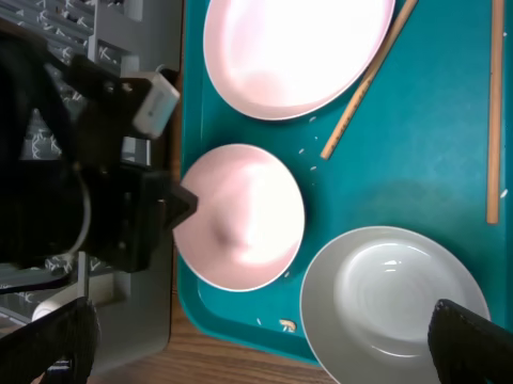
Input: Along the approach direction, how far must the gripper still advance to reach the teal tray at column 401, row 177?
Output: 6.9 inches.
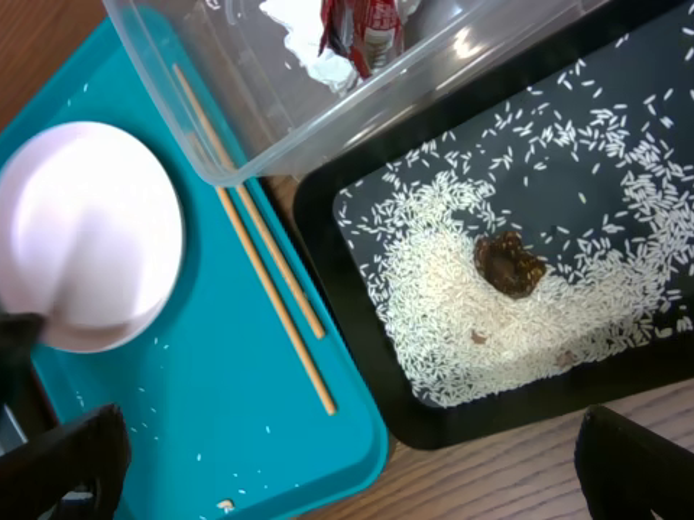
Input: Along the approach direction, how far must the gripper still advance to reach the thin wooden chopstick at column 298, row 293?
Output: 9.0 inches.
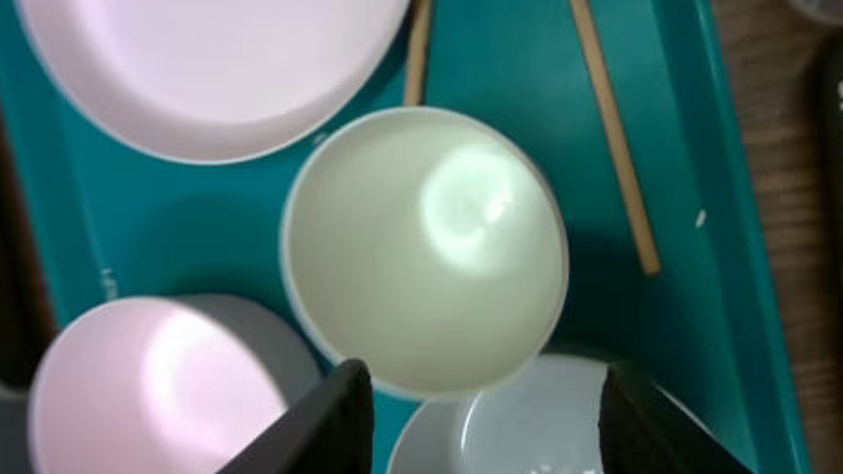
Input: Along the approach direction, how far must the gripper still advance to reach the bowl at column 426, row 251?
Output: 4.7 inches.
